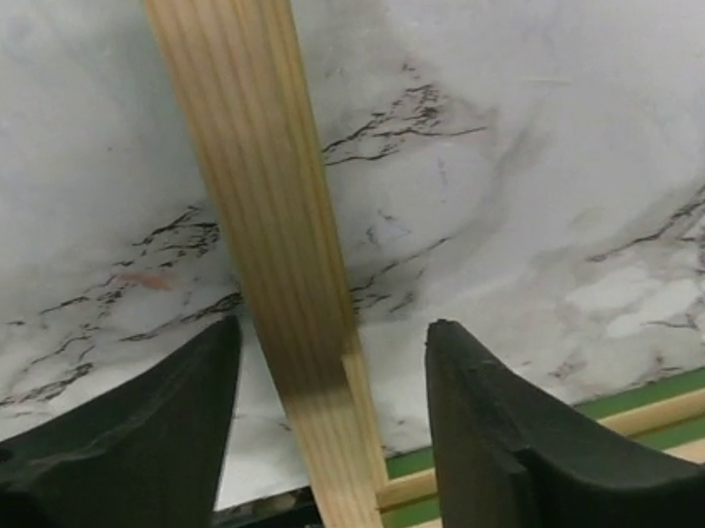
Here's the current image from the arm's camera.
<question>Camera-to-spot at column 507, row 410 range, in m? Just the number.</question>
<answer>0.091</answer>
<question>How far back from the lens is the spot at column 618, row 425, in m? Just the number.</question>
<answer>0.198</answer>
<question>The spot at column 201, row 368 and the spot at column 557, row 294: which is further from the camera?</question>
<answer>spot at column 557, row 294</answer>
